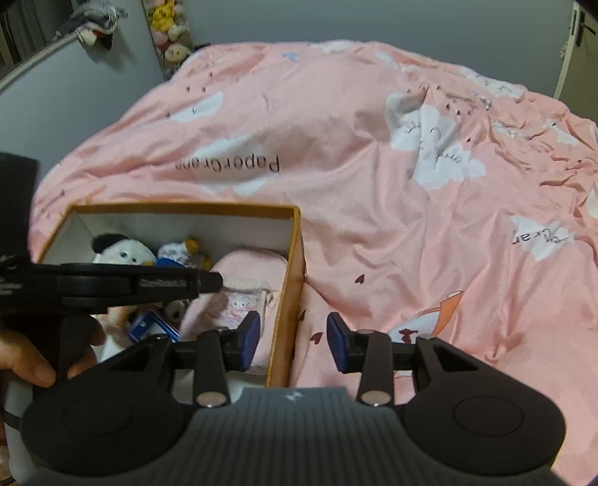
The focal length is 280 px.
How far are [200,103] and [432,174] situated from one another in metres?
0.46

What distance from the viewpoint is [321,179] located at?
0.35 metres

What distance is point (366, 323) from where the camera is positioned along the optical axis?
25.7cm

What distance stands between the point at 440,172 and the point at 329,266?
240 millimetres

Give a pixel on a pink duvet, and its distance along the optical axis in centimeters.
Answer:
(336,123), 34.0 centimeters

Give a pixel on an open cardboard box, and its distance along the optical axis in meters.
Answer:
(295,239), 0.209 meters

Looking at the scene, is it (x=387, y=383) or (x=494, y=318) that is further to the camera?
(x=494, y=318)

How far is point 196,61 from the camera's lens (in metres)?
0.69

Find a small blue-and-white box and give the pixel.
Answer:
[151, 327]

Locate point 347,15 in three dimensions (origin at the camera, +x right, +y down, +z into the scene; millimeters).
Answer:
(312, -1381, 1180)

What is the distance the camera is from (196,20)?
1.33 metres

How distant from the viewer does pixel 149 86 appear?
4.966 feet

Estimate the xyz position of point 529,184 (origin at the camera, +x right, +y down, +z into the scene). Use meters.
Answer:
(0.402, -0.114, 0.340)

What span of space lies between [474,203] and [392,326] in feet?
0.75

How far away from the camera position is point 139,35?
1.22m

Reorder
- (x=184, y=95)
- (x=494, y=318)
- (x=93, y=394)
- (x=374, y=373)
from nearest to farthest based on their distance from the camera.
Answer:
(x=93, y=394), (x=374, y=373), (x=494, y=318), (x=184, y=95)

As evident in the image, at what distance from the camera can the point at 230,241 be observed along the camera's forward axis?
0.28 meters

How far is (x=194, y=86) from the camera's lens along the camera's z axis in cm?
55.2

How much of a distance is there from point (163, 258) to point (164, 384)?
23.5 cm

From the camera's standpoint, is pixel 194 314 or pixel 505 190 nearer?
pixel 194 314
